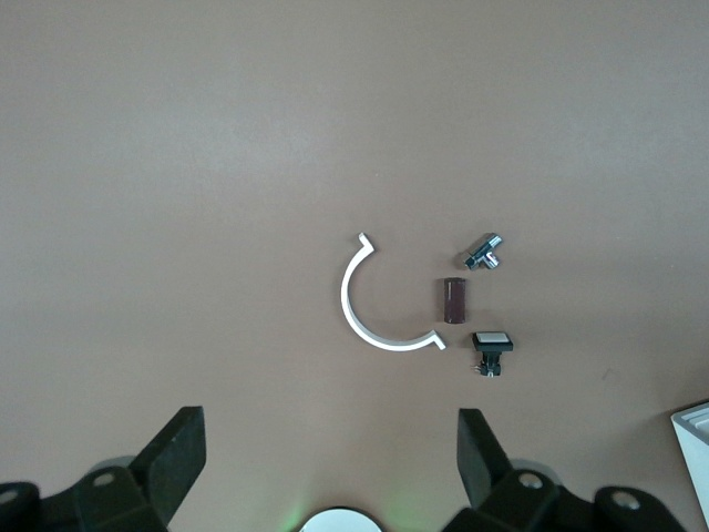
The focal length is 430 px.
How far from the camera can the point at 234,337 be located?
64.6cm

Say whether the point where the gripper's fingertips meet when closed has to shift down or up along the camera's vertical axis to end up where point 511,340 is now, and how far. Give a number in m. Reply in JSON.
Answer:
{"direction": "down", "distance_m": 0.040}

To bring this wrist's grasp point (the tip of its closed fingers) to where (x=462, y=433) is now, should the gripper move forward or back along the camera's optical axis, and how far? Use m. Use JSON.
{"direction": "back", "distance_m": 0.019}

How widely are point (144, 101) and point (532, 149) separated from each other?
53.6 centimetres

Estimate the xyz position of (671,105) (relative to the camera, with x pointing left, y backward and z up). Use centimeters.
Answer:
(-40.9, -55.5, 21.5)

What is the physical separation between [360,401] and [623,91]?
0.560 meters

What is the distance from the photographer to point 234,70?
0.579m

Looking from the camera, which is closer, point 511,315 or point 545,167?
point 545,167

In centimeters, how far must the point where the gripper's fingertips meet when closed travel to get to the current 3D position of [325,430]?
53.5

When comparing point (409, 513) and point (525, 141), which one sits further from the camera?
point (409, 513)

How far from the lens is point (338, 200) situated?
602 millimetres

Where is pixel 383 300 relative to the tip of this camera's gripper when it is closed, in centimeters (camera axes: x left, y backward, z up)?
(-4.8, -45.9, 1.9)

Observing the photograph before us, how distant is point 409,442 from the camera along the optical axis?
660mm

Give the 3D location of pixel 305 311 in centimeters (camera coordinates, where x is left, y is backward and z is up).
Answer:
(7.8, -63.3, -6.1)

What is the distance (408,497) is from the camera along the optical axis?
0.676 meters

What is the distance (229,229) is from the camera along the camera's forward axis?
0.618 metres

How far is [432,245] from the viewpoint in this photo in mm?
605

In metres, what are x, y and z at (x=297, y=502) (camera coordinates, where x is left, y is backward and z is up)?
(0.098, -0.690, -0.375)

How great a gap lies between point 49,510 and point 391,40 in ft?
1.952

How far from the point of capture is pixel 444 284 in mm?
599

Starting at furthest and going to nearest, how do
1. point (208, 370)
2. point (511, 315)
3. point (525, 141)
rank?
1. point (208, 370)
2. point (511, 315)
3. point (525, 141)

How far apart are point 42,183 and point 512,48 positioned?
684 millimetres

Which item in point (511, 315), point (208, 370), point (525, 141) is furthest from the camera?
point (208, 370)

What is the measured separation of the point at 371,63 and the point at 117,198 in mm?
407

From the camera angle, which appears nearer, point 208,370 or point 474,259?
point 474,259

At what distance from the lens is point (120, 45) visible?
1.907 feet

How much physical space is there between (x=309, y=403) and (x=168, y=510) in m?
0.554
